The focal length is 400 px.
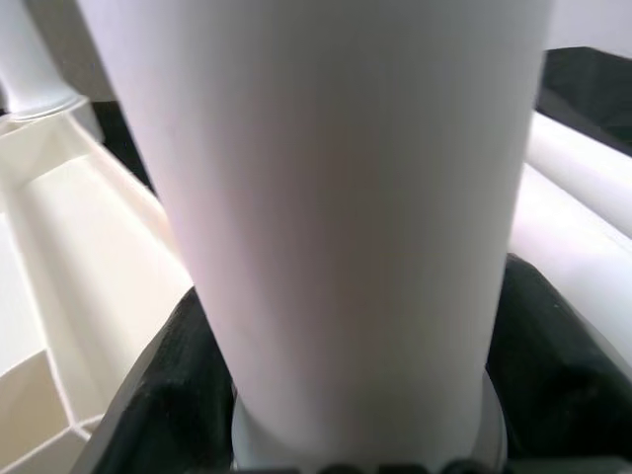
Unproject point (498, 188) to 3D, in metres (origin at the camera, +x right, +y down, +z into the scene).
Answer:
(0.025, -0.006, 0.056)

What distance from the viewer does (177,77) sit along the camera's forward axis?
4.7 cm

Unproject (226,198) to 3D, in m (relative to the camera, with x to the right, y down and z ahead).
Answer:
(-0.012, -0.004, 0.054)

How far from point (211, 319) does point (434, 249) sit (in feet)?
0.113

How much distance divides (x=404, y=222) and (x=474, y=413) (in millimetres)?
36

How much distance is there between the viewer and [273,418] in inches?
2.39

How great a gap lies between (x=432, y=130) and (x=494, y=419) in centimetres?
5.1

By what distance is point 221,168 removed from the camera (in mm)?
52

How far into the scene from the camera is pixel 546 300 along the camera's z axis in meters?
0.066

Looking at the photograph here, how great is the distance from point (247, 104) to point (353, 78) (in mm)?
13

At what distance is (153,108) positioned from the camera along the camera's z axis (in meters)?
0.050

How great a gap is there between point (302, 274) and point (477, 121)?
0.031m

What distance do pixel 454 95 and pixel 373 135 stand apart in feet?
0.034

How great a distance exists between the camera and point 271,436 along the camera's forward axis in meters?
0.063

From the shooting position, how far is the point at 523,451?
0.062m

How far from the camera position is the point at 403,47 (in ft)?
0.145

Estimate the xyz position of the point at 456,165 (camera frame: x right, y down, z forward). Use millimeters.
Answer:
(18, -9, 51)

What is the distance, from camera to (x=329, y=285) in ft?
0.193
